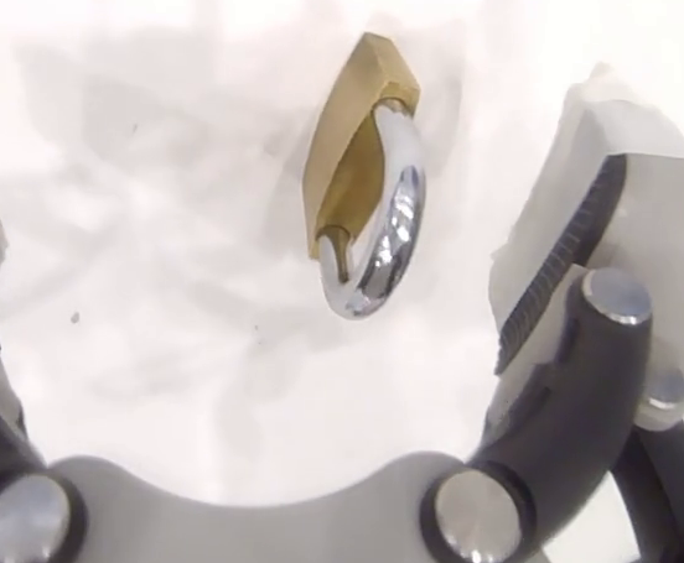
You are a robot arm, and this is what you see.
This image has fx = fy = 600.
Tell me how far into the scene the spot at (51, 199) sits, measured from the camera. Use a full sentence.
From the lens, the spot at (51, 199) is about 158 millimeters away.
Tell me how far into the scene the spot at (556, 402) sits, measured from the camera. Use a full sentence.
From the lens, the spot at (556, 402) is about 74 millimeters away.
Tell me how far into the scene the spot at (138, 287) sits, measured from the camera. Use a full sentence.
From the lens, the spot at (138, 287) is about 180 millimeters away.
